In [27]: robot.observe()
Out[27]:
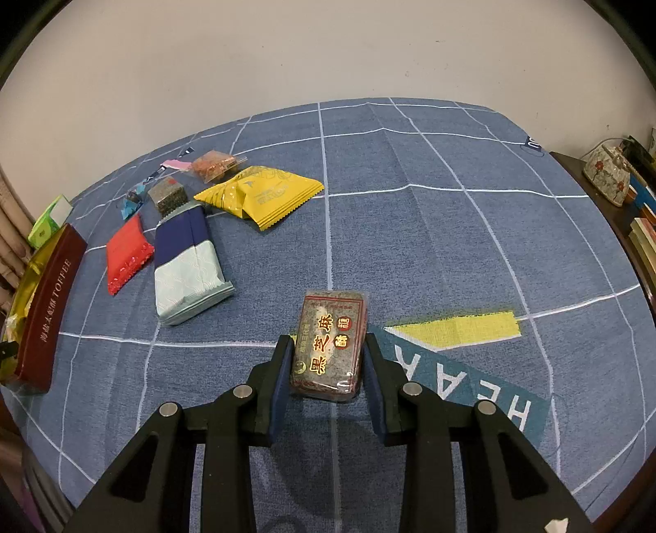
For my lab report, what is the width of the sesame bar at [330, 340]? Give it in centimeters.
Approx. 3.0 centimetres.
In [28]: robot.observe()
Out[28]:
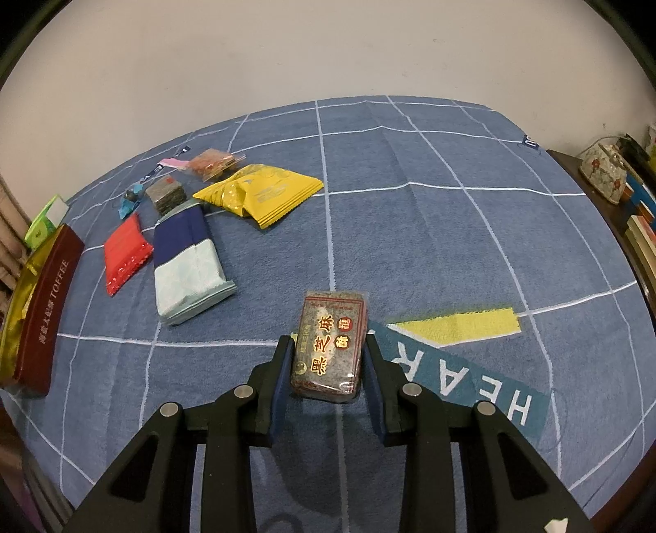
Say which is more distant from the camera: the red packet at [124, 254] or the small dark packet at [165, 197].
The small dark packet.
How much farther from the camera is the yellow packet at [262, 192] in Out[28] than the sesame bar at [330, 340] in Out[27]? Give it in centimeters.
7.4 centimetres.
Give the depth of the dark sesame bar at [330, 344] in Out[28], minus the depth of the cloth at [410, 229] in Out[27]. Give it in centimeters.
-6.0 centimetres.
